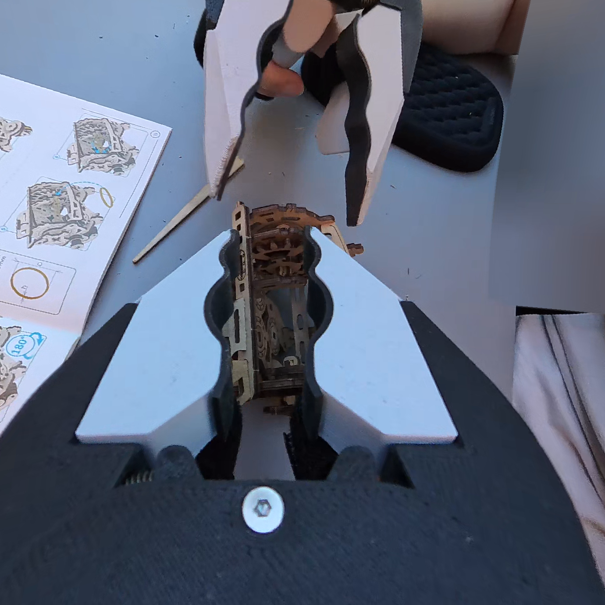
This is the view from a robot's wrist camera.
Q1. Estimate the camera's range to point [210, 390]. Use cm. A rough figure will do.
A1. roughly 7 centimeters

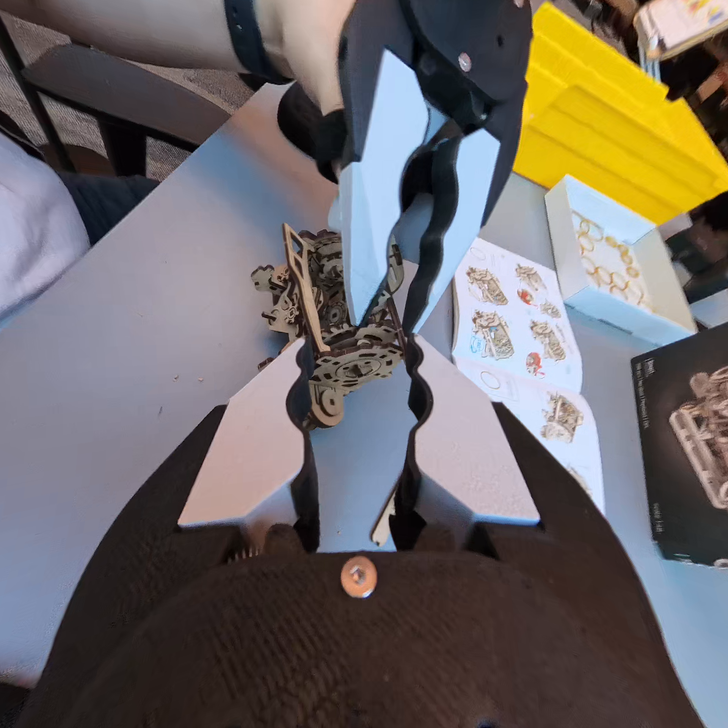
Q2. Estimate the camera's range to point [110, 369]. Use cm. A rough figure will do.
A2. roughly 17 centimeters

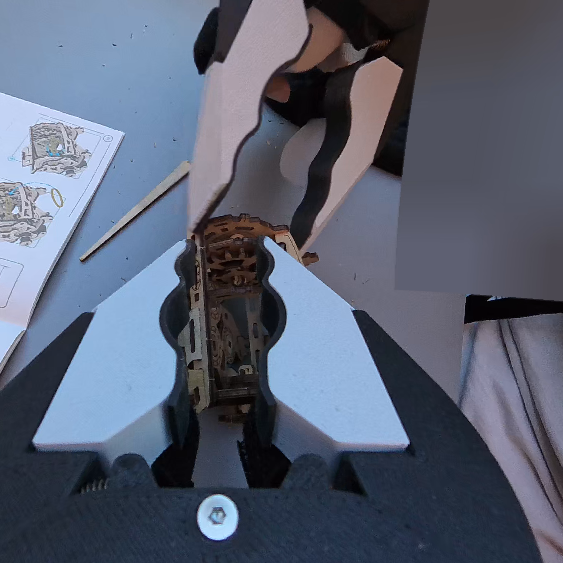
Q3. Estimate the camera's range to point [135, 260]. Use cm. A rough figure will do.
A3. roughly 21 centimeters

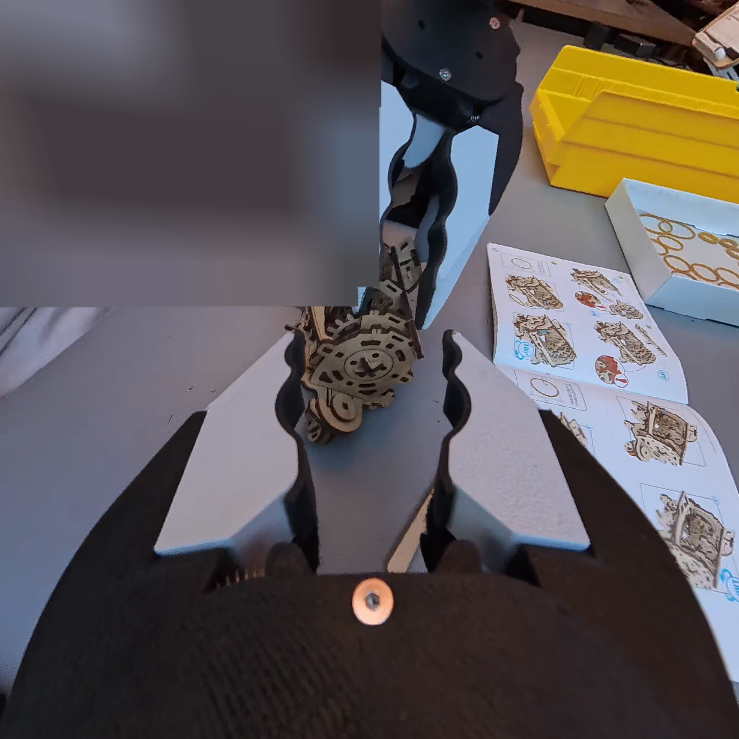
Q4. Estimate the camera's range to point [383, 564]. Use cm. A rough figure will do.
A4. roughly 17 centimeters

